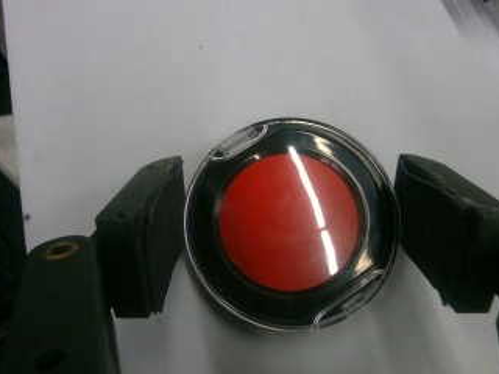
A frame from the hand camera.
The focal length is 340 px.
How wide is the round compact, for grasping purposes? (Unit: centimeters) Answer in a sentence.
The span of the round compact from edge to edge is 5.4 cm.
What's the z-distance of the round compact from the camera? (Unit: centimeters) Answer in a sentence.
The image puts the round compact at a depth of 8.6 cm.
